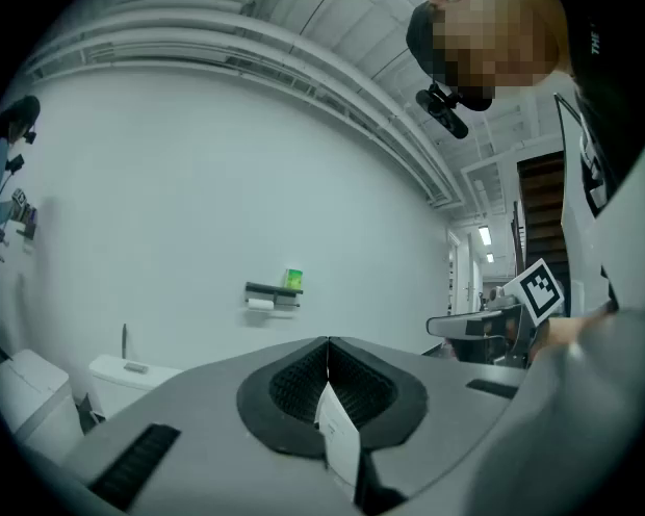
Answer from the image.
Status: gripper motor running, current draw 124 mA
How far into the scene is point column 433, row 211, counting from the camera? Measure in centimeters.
221.9 centimetres
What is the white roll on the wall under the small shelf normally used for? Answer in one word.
Wiping
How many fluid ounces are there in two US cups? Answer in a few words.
16 fluid ounces
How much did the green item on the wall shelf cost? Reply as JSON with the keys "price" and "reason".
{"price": null, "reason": "The photo doesn't show what it cost."}
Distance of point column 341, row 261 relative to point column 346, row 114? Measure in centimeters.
138.9 centimetres
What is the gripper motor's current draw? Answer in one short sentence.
The gripper motor is drawing 124 mA.
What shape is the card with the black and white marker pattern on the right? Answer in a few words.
It's a square.
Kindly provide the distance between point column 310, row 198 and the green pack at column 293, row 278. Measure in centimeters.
58.2 centimetres
